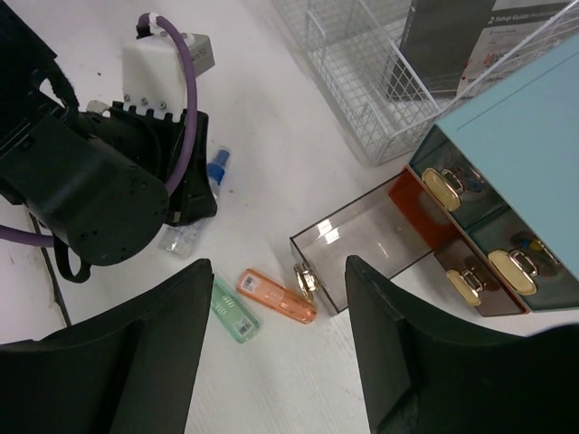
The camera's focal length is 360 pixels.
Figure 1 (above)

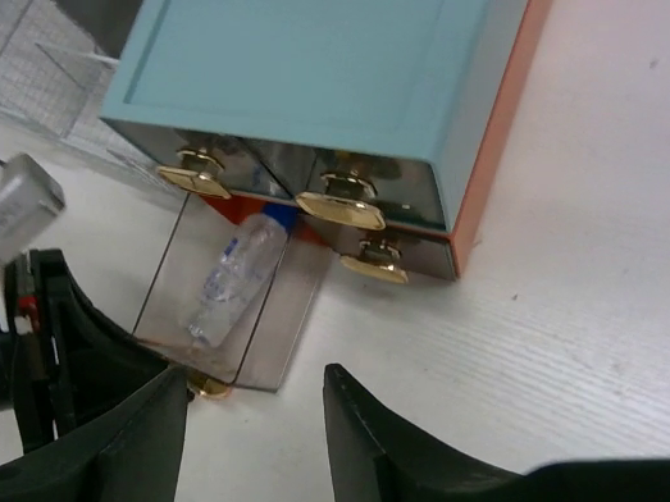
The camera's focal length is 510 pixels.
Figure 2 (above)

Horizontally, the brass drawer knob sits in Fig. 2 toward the left.
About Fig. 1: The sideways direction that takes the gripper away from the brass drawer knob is left.
